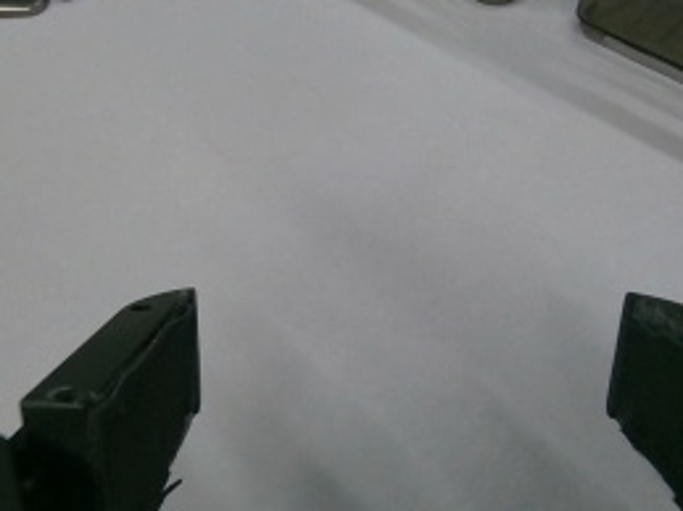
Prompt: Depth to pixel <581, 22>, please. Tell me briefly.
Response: The estimated depth of pixel <581, 22> from the camera is 19 cm.

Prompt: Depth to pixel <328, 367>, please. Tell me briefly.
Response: The estimated depth of pixel <328, 367> from the camera is 13 cm.

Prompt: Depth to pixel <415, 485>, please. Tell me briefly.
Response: The estimated depth of pixel <415, 485> from the camera is 11 cm.

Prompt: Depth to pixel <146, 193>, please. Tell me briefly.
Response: The estimated depth of pixel <146, 193> from the camera is 17 cm.

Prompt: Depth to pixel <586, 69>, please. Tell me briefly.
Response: The estimated depth of pixel <586, 69> from the camera is 18 cm.

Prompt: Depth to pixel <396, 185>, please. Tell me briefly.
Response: The estimated depth of pixel <396, 185> from the camera is 16 cm.

